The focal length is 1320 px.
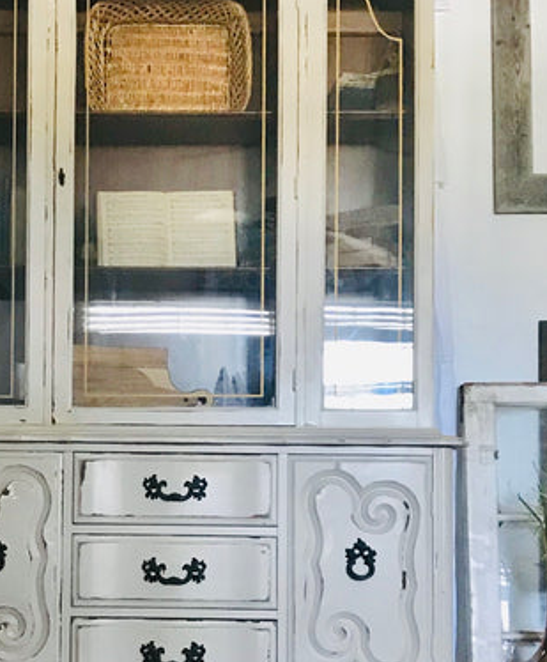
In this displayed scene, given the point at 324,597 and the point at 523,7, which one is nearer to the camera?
the point at 324,597

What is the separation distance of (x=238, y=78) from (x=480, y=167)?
694mm

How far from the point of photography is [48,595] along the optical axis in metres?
2.59

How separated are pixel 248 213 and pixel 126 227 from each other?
0.26 m

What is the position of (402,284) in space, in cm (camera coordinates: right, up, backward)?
(27, 10, -275)

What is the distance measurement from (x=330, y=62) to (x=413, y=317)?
1.84 feet

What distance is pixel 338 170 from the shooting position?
276 cm

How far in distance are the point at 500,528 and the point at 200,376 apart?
0.82m

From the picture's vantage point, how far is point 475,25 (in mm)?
3186

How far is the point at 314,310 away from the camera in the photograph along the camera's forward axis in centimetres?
273

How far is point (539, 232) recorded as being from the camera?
3168mm

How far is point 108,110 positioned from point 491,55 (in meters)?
0.97

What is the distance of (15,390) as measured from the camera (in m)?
2.70

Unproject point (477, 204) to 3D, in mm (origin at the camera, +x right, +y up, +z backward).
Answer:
(481, 299, -3161)

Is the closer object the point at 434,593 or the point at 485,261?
the point at 434,593

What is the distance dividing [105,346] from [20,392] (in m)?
0.20

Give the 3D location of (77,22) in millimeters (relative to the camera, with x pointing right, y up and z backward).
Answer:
(-415, 652, -2777)

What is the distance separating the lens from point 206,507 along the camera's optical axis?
103 inches

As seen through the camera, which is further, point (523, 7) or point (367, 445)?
point (523, 7)

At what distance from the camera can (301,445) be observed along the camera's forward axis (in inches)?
104

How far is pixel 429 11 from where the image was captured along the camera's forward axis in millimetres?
2810
